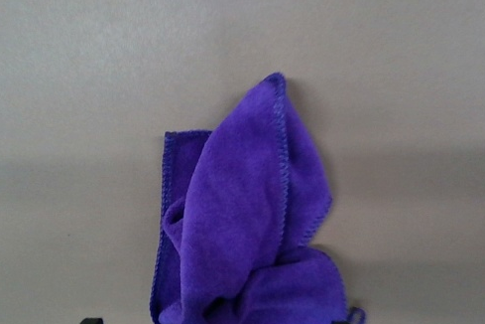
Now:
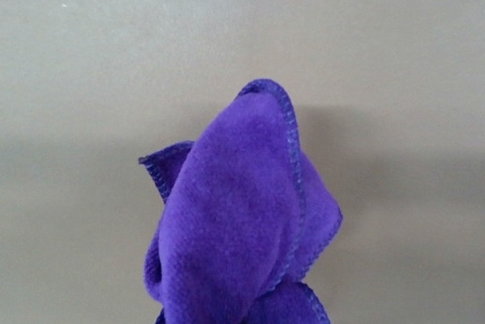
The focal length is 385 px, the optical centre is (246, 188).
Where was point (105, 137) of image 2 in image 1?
[78, 132]
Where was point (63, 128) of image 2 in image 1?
[35, 125]
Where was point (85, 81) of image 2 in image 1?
[53, 74]
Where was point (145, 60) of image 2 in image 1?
[113, 46]
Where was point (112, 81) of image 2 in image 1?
[81, 72]
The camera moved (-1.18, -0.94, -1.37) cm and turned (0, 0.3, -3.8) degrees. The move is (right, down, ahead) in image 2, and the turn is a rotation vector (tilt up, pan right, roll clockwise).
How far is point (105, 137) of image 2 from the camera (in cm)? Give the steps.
Match in image 1: (78, 132)
Lens distortion: small
Without the rotation = (78, 132) rotated by (0, -0.3, 3.8) degrees = (80, 121)
Parallax in x = 80 - 105 = -25 px
Pixels from centre = 80 - 246 = -166 px
Depth = (focal length * move right - pixels from centre * move ahead) / parallax = (385 * (-1.18) - (-166) * (-1.37)) / (-25) = (-454.3 - 227.42) / (-25) = -681.72 / (-25) = 27.3 cm
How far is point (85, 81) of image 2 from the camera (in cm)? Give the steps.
Match in image 1: (53, 74)
Lens distortion: small
Without the rotation = (53, 74) rotated by (0, -0.3, 3.8) degrees = (58, 61)
Parallax in x = 58 - 85 = -27 px
Pixels from centre = 58 - 246 = -188 px
Depth = (focal length * move right - pixels from centre * move ahead) / parallax = (385 * (-1.18) - (-188) * (-1.37)) / (-27) = (-454.3 - 257.56) / (-27) = -711.86 / (-27) = 26.4 cm
